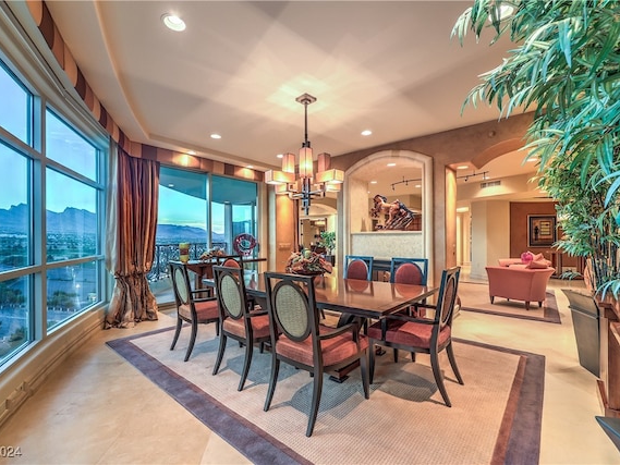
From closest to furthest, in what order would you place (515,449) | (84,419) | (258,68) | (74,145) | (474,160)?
(515,449), (84,419), (258,68), (74,145), (474,160)

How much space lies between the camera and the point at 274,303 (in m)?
2.15

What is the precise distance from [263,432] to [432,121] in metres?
3.99

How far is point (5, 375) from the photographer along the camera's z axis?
2110 millimetres

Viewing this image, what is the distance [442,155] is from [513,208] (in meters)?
6.65

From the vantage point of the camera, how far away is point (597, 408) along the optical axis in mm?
2147

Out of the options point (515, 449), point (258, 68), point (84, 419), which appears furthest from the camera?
point (258, 68)

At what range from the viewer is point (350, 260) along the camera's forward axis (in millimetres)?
3929

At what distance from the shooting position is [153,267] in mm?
5179

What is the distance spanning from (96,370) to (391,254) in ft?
13.6

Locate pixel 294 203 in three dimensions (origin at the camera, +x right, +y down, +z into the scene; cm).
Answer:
(-36, -70, 695)

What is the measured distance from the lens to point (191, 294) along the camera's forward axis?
3.00 m

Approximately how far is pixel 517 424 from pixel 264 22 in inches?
128

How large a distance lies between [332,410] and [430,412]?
69 cm

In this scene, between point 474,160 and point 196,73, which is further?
point 474,160

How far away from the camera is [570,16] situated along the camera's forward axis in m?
0.76

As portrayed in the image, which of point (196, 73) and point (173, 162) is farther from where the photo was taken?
point (173, 162)

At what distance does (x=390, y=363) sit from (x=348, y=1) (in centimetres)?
303

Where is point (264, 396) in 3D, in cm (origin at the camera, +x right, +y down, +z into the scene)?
(-36, 129, 231)

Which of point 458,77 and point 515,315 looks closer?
point 458,77

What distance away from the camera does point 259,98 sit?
325 centimetres

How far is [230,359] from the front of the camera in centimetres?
302

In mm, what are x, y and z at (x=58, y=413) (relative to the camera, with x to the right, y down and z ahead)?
(-1807, 1298, 2103)
